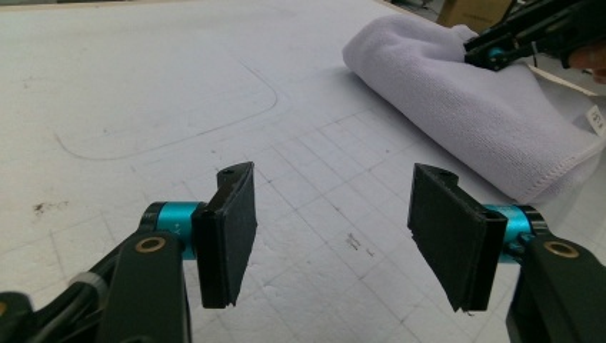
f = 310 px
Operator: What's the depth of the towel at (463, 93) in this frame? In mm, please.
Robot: Roughly 213 millimeters from the viewpoint.
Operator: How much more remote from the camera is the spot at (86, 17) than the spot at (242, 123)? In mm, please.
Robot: Just about 76 millimeters.
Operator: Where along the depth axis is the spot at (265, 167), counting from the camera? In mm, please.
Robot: The camera is 184 millimeters from the spot at (265, 167).
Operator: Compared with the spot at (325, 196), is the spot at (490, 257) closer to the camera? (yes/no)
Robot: yes
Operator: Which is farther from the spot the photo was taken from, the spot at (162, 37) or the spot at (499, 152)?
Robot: That would be the spot at (162, 37).
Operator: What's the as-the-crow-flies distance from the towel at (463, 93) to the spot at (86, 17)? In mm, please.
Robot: About 334 millimeters apart.
